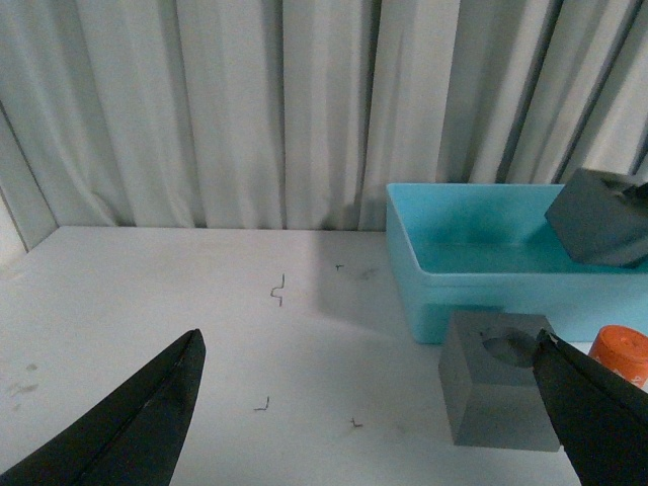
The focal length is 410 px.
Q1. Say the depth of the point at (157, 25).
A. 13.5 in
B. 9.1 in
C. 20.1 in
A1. C. 20.1 in

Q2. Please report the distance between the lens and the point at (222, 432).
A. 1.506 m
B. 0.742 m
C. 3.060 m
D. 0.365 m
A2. D. 0.365 m

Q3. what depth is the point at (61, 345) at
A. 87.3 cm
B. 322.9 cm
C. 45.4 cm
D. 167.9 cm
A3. C. 45.4 cm

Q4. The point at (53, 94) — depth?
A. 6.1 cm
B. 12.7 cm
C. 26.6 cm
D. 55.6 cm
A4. D. 55.6 cm

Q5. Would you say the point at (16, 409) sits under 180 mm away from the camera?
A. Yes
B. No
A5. B. No

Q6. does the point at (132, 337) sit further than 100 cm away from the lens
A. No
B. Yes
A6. A. No

